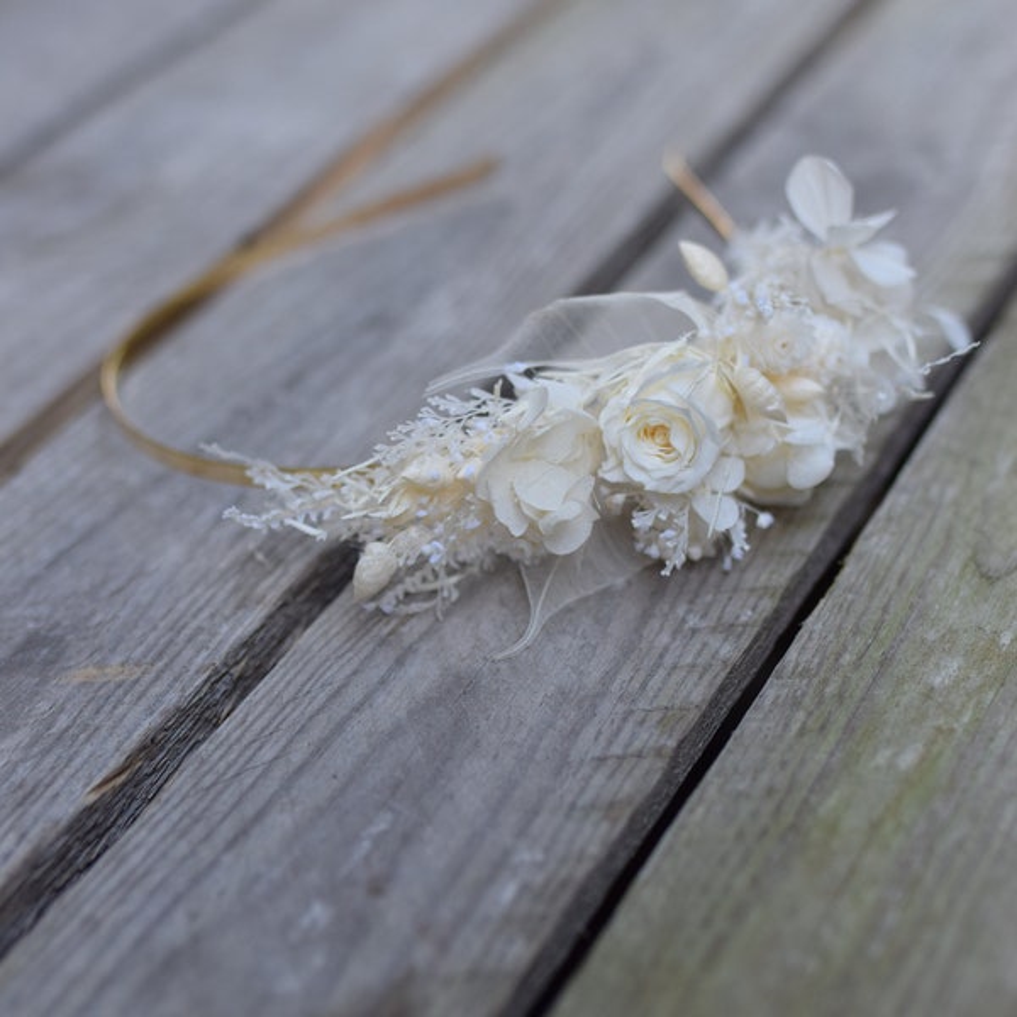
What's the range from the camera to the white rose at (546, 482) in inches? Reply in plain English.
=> Approximately 17 in.
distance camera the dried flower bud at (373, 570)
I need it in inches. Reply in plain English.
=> Maybe 17 in.
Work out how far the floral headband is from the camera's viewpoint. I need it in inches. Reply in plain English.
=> Depth: 17 in.
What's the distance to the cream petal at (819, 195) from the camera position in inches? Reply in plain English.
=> Close to 18 in.
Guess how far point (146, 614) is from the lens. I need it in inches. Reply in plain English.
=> Close to 18 in.
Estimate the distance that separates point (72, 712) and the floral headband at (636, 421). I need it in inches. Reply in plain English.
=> Roughly 6 in in a straight line.
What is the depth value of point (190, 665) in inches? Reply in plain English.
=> Depth: 17 in.
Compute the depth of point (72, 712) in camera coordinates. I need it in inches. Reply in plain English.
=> Maybe 17 in.
